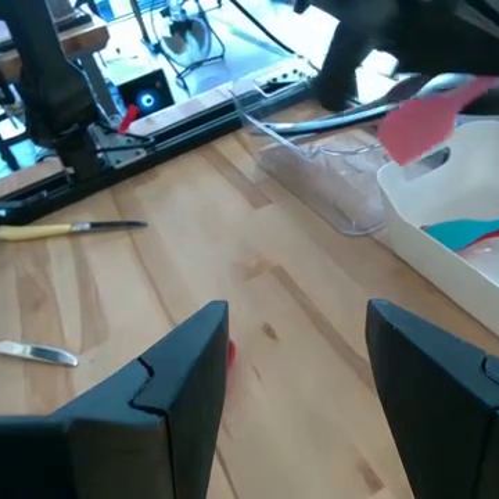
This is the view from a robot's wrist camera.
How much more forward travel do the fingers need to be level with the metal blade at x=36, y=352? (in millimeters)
272 millimeters.
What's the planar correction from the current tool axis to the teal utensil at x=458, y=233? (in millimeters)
157 millimeters right, 71 millimeters down.
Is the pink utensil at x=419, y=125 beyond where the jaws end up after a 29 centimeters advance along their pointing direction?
No.
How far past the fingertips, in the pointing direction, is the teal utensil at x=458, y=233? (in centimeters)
27.4 centimeters.
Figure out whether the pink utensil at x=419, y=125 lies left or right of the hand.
Right.
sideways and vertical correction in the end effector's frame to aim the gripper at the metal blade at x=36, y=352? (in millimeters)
229 millimeters left, 192 millimeters down.
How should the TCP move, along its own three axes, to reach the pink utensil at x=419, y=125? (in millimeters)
90 millimeters right, 26 millimeters up, 205 millimeters forward.
